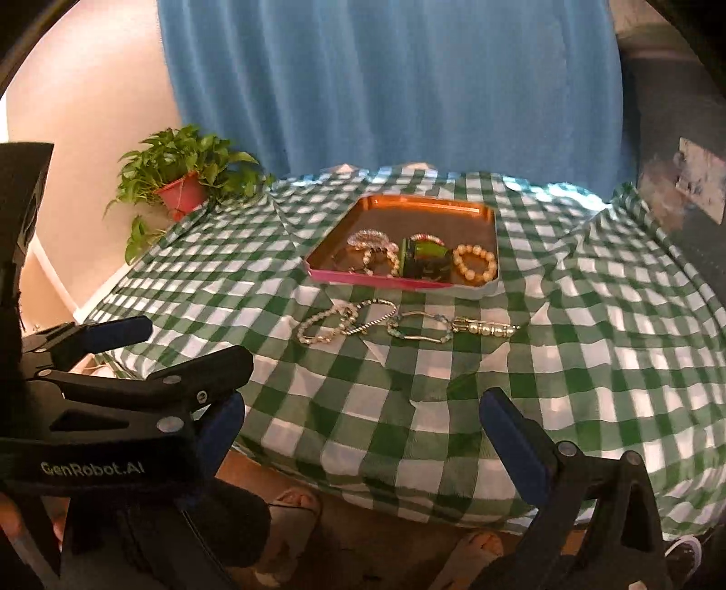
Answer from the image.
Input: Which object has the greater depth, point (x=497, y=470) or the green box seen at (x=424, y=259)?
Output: The green box seen at (x=424, y=259) lies farther out.
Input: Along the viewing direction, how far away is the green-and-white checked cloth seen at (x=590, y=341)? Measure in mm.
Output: Close to 212 mm.
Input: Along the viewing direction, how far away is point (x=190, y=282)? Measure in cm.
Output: I'd estimate 42.3 cm.
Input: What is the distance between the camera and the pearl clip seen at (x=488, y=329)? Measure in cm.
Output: The camera is 25.2 cm from the pearl clip seen at (x=488, y=329).
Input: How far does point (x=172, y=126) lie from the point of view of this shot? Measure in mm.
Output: It's roughly 629 mm from the lens.
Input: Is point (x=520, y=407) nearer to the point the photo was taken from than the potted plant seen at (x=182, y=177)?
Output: Yep
